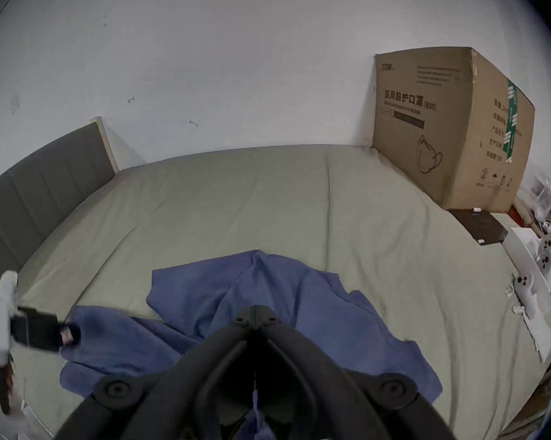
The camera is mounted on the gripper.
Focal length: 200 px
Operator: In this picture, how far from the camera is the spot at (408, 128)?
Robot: 0.620 m.
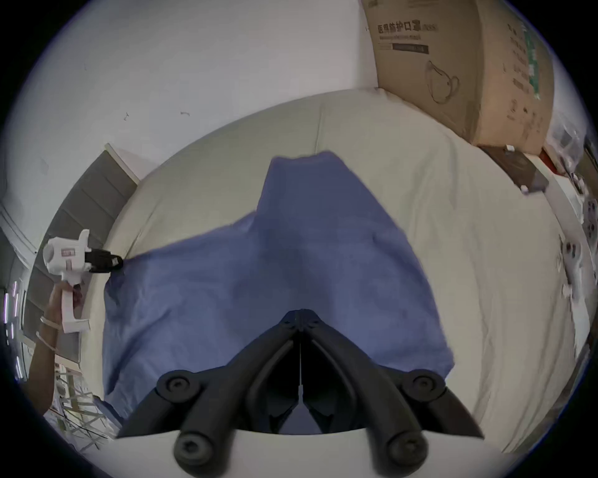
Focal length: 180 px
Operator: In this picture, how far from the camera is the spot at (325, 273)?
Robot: 0.186 m.
